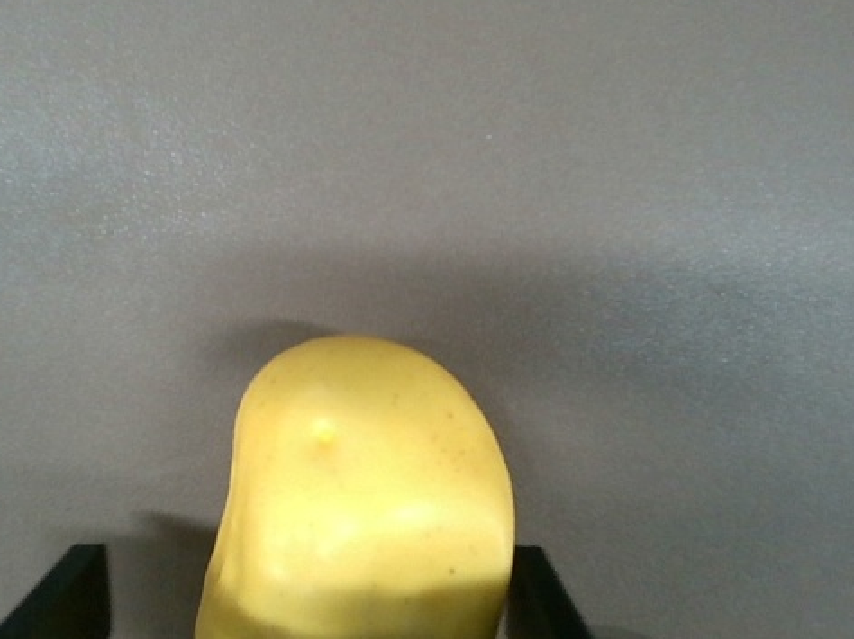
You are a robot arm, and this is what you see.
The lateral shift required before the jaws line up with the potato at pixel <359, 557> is 1.1 cm right.
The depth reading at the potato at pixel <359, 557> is 11.9 cm.
